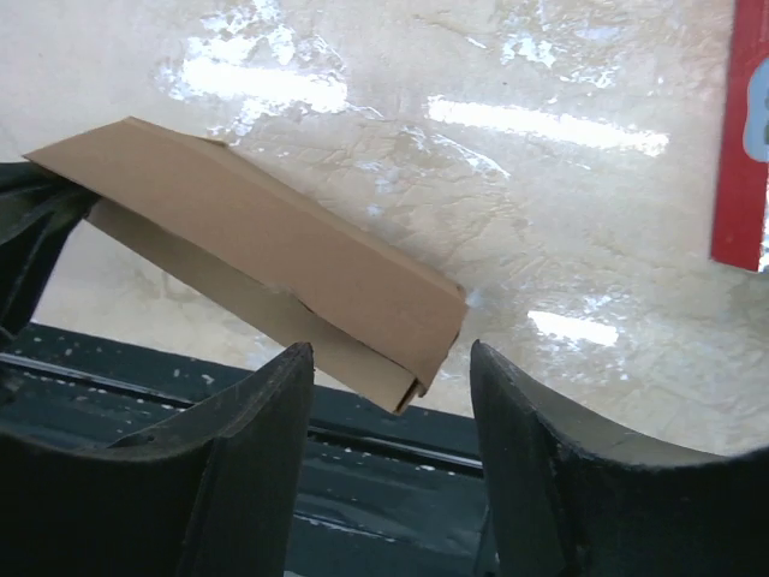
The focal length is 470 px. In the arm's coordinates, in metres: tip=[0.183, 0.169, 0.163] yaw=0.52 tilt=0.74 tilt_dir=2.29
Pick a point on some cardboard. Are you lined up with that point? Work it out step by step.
Cardboard: at (212, 231)
Spot straight below the gripper: (433, 286)
Error right in the image ≈ -0.072 m
Error up in the image ≈ 0.037 m
Image right, in the arm's axes = (cos(yaw), sin(yaw)) = (cos(0.52), sin(0.52)) = (0.868, 0.497)
Image up, in the arm's axes = (-sin(yaw), cos(yaw)) = (-0.497, 0.868)
Move = error right · image right + error up · image up = -0.072 · (0.868, 0.497) + 0.037 · (-0.497, 0.868) = (-0.081, -0.004) m
Goal = tip + move = (0.183, 0.169) + (-0.081, -0.004) = (0.102, 0.165) m
Distance to move = √((-0.081)² + (-0.004)²) = 0.081 m
Lined up (within 0.02 m)? 0.081 ≥ 0.02, so no
